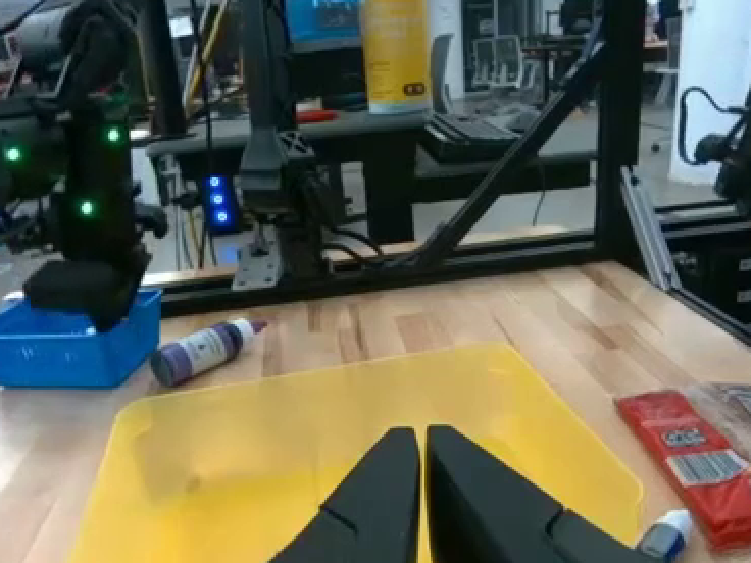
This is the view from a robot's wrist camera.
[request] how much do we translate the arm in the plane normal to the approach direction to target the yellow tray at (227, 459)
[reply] 103 millimetres to the left; 179 millimetres down
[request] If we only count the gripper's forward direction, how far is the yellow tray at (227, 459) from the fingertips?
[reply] Around 298 millimetres
